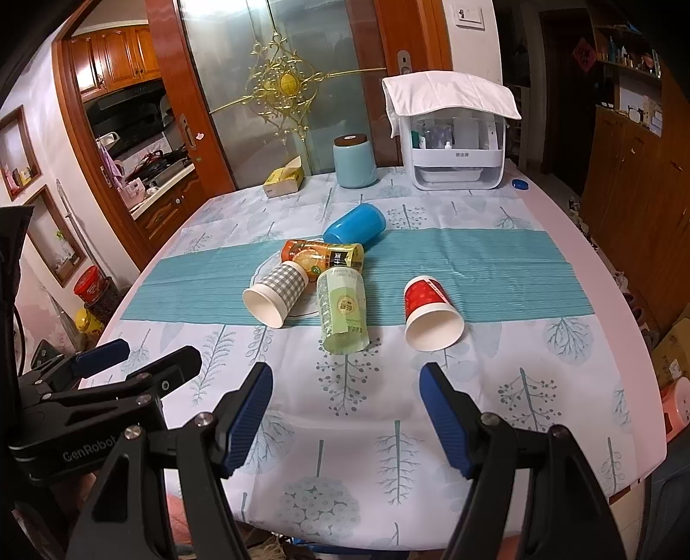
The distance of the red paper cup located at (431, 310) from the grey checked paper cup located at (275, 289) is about 0.206 metres.
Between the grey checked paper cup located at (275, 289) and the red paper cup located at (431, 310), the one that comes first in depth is the red paper cup.
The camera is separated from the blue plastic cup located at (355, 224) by 0.445 metres.
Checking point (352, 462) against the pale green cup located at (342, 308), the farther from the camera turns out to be the pale green cup located at (342, 308).
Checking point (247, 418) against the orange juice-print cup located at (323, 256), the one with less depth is point (247, 418).
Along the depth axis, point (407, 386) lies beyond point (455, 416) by 0.209 metres.
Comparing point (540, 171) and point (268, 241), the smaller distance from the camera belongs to point (268, 241).
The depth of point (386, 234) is 0.495 metres.
